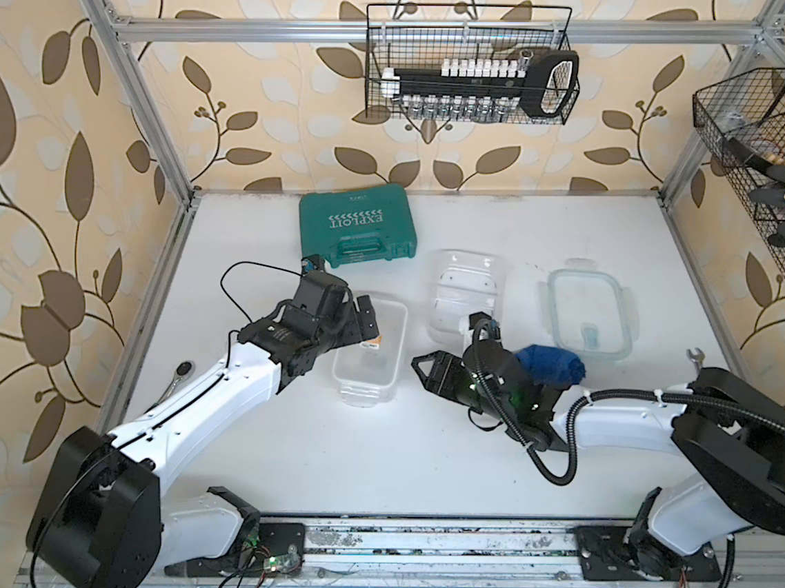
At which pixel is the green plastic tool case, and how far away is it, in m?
(336, 228), 1.104 m
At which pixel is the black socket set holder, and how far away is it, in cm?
(547, 83), 85.3 cm
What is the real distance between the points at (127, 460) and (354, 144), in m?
0.835
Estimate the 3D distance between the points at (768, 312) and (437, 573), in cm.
75.8
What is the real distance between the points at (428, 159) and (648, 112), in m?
0.485
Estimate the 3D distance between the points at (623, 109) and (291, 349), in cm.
89.2
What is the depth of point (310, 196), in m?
1.170
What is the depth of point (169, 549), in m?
0.510
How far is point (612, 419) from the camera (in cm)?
55.2
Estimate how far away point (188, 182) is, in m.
1.243
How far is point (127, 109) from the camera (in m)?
1.040
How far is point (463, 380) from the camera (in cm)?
76.7
